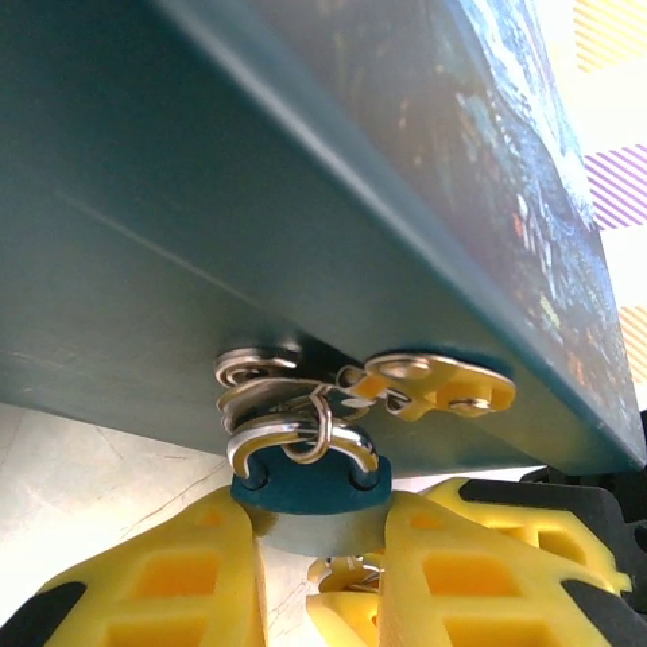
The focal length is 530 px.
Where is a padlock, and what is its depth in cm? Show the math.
Position in the image: (309, 485)
Edges: (232, 485), (390, 485)
Span in the image = 390 - 232 = 158 px
Physical span ~ 2.6 cm
Distance = focal length * physical span / span in the image = 530 * 2.6 / 158 = 8.7 cm
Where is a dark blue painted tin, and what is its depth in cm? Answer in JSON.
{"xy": [163, 216], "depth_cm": 4.4}
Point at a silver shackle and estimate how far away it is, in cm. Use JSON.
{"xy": [298, 438], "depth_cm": 7.8}
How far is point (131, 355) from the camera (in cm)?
7.6
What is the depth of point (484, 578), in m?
0.071
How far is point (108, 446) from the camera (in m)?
0.117
